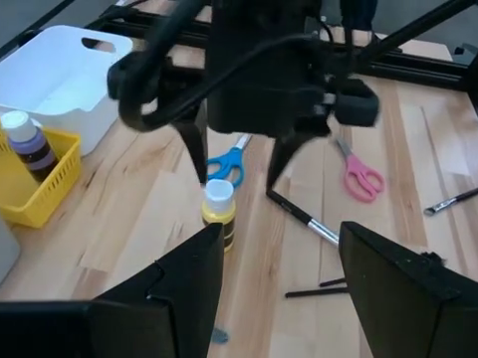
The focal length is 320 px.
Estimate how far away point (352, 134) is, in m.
0.51
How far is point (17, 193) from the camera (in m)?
0.39
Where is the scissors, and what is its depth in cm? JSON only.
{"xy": [367, 188], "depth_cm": 44.0}
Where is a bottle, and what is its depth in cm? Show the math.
Pixel: (29, 144)
Endpoints: (16, 153), (42, 133)
Span in pixels = √((42 − 16)² + (153 − 133)²) = 33 px
True span ≈ 3.4 cm
Distance = focal length × true span ÷ span in pixels = 320 × 3.4 ÷ 33 = 33.0 cm
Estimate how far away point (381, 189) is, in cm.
44.2
